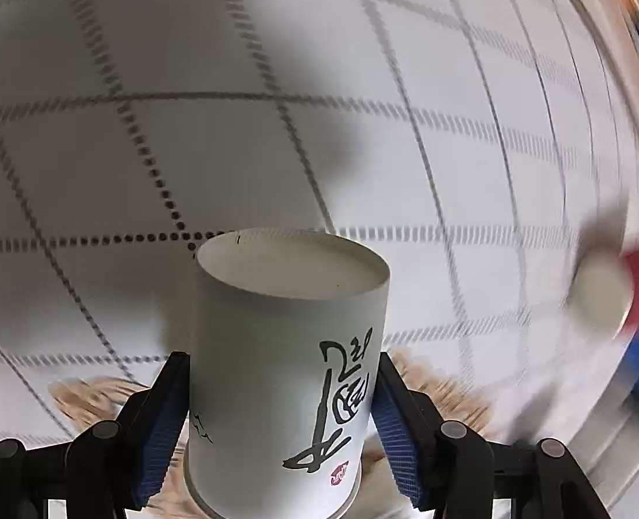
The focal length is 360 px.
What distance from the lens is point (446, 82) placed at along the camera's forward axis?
12.9cm

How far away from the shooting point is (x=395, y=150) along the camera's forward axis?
0.13 meters

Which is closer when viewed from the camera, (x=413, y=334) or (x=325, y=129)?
(x=325, y=129)

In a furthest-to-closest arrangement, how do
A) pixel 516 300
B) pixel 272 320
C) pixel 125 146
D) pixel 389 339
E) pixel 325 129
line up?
pixel 516 300
pixel 389 339
pixel 325 129
pixel 125 146
pixel 272 320

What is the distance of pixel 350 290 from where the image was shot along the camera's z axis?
79 mm

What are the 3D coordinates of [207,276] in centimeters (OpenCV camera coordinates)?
(-2.5, 0.4, 7.8)

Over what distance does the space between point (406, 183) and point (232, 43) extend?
82mm

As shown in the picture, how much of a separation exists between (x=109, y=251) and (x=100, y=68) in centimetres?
6.1

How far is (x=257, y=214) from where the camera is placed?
0.12 meters

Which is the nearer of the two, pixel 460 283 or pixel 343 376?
pixel 343 376

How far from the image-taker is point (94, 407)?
0.12 metres

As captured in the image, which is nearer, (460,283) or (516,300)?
(460,283)

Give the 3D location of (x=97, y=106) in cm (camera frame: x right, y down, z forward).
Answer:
(-6.7, -4.8, 8.9)

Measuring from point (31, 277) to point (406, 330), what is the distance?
157 millimetres

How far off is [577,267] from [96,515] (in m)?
0.28

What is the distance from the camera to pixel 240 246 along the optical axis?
94 millimetres

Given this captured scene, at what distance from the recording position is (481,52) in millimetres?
131

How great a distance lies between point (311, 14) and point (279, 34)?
0.01 m

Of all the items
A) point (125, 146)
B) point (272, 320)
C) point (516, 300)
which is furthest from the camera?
point (516, 300)

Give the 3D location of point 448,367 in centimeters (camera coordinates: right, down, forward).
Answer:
(7.2, 5.8, 18.3)

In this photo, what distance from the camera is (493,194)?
15.6 cm

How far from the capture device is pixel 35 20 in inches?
2.73

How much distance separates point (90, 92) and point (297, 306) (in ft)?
0.30
